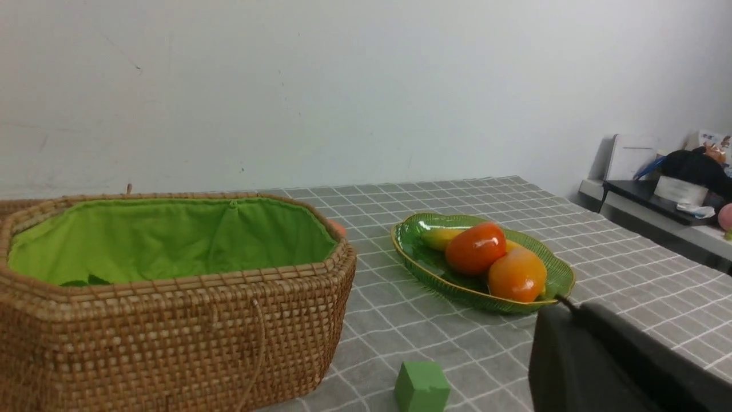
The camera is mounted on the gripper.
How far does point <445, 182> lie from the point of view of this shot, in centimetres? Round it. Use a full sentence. The z-distance from the camera to point <445, 182> is 116 cm.
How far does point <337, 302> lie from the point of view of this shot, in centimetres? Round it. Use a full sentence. The z-distance from the camera to point <337, 302> is 44 cm.
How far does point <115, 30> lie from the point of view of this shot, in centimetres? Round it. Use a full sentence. The z-distance from the camera to point <115, 30> is 67 cm.
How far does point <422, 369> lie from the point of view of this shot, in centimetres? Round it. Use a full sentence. The z-distance from the camera to point <422, 369> is 48 cm.
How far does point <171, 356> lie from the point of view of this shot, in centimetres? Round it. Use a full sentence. The z-distance from the camera to point <171, 356> is 36 cm.
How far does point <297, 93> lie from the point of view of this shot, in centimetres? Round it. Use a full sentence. The z-distance from the camera to point <297, 93> is 85 cm.
